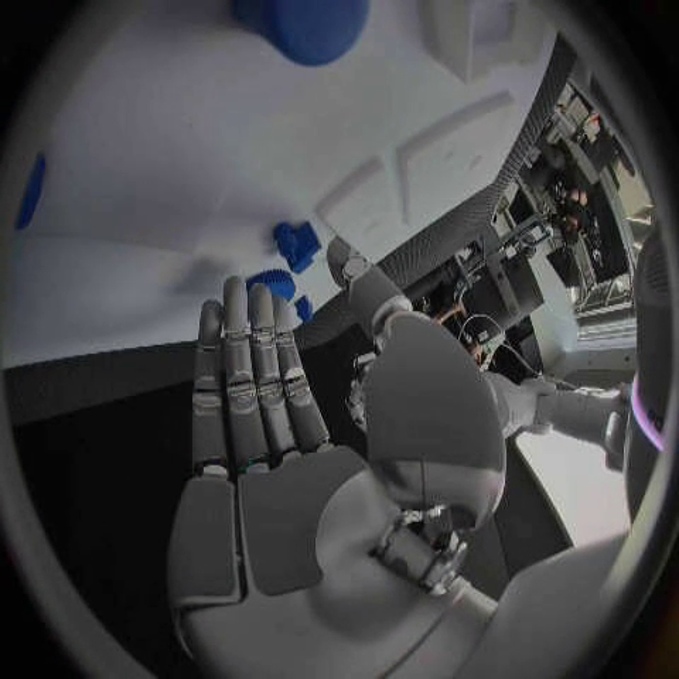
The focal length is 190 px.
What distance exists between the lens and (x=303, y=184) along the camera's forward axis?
0.096 meters

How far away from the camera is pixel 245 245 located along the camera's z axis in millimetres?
113

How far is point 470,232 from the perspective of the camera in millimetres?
365

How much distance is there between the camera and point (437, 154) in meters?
0.101

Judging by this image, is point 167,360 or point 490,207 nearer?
point 167,360

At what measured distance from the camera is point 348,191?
109 millimetres

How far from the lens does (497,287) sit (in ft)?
2.675

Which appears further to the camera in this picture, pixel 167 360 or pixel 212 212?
pixel 167 360

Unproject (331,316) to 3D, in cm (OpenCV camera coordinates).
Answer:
(-0.5, -4.1, 41.8)

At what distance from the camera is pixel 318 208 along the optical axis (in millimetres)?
119

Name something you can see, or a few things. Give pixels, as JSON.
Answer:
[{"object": "board", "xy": [157, 171]}]

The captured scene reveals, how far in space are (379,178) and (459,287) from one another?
3.923ft

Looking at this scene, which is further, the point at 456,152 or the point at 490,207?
the point at 490,207

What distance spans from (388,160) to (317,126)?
58 millimetres

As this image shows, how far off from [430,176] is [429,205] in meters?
0.058

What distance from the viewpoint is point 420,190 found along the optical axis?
13.8cm

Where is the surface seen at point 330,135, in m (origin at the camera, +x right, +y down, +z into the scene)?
(-0.002, -0.083, 0.075)

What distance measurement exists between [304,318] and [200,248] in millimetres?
148
